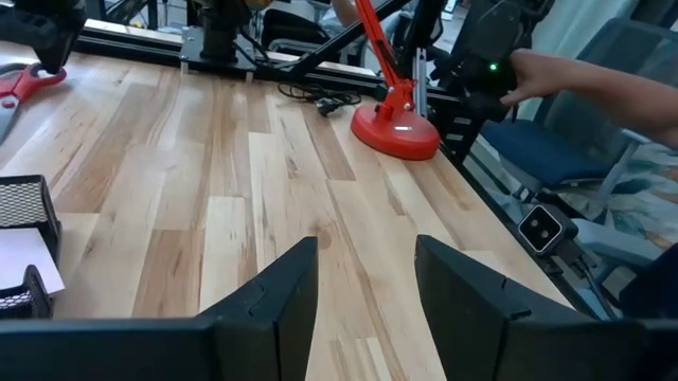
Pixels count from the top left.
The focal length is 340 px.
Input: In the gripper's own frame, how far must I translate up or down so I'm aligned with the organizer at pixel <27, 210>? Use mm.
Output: The TCP, moving up or down in the tool frame to center on the organizer at pixel <27, 210>, needs to go 41 mm down.
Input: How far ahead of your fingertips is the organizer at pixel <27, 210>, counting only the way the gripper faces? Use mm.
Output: The forward distance from the fingertips along the tool axis to the organizer at pixel <27, 210> is 131 mm.
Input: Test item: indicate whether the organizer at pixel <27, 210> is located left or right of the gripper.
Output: Compared with the jaws, the organizer at pixel <27, 210> is off to the left.
